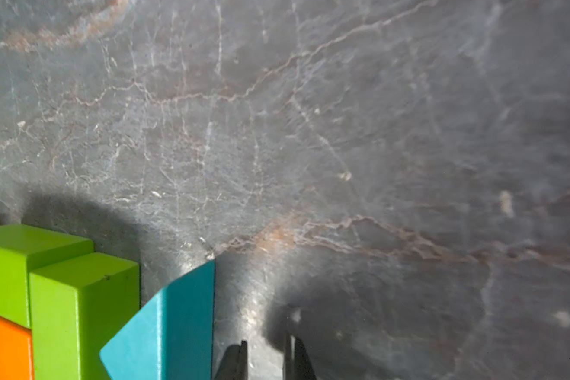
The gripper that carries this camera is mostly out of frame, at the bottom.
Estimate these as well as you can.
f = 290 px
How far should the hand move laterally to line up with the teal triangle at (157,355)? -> left 3.7cm
